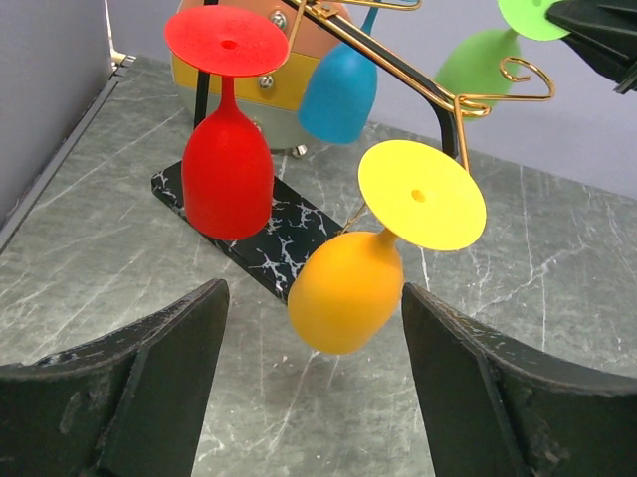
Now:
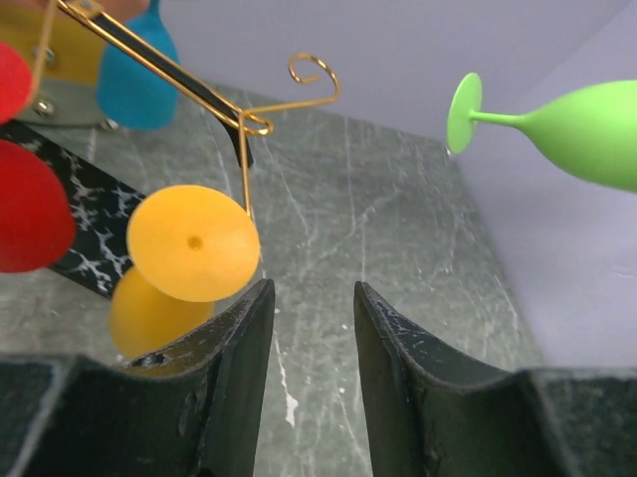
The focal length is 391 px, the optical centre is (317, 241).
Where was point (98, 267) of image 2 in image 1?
[277, 268]
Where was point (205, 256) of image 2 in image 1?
[429, 207]
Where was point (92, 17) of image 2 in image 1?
[329, 17]
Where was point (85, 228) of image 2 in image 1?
[270, 232]
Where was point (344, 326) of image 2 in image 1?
hidden
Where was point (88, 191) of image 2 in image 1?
[276, 202]
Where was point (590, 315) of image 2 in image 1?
out of view
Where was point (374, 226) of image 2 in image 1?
[557, 279]
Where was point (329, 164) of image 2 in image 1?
[503, 209]
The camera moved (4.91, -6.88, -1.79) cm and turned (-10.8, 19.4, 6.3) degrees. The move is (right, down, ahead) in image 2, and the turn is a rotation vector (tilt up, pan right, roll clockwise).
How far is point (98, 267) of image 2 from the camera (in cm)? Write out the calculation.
Same point in image 1: (277, 268)
Lens distortion: small
Without the rotation = (277, 268) rotated by (10.8, -19.4, -6.3) degrees = (131, 205)
Shift in y = 205 − 267 = -62 px
Pixels from centre = 205 − 241 = -36 px
Depth = (focal length × move down − pixels from centre × move ahead) ÷ shift = (391 × (-6.88) − (-36) × (-1.79)) ÷ (-62) = (-2690.08 − 64.44) ÷ (-62) = -2754.52 ÷ (-62) = 44.4 cm
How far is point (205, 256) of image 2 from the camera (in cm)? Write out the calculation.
Same point in image 1: (429, 207)
Lens distortion: small
Without the rotation = (429, 207) rotated by (10.8, -19.4, -6.3) degrees = (287, 128)
Shift in y = 128 − 256 = -128 px
Pixels from centre = 128 − 241 = -113 px
Depth = (focal length × move down − pixels from centre × move ahead) ÷ shift = (391 × (-6.88) − (-113) × (-1.79)) ÷ (-128) = (-2690.08 − 202.27) ÷ (-128) = -2892.35 ÷ (-128) = 22.6 cm
